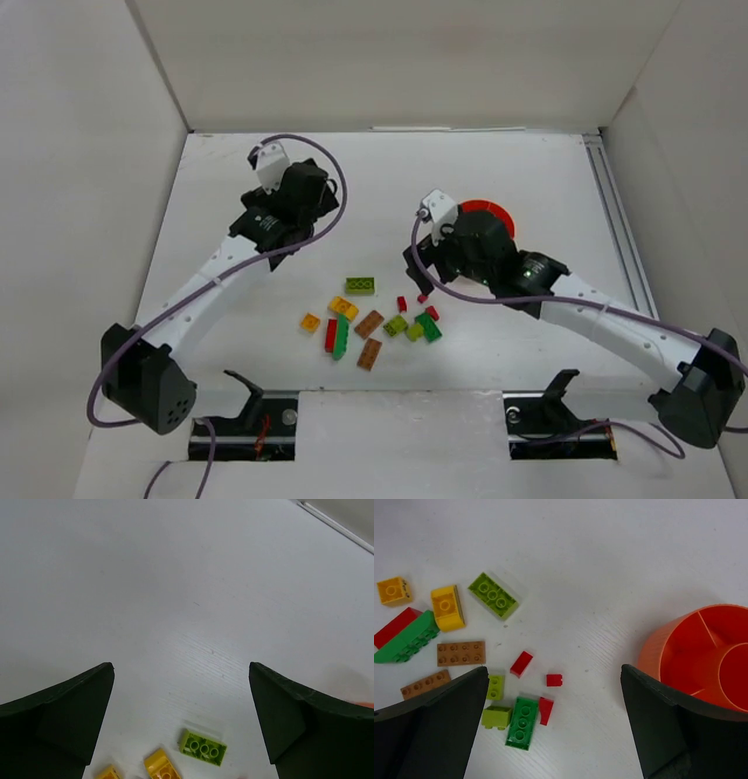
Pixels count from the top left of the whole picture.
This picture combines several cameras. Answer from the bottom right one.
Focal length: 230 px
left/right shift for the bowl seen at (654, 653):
10.4 centimetres right
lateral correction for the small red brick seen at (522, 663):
Left
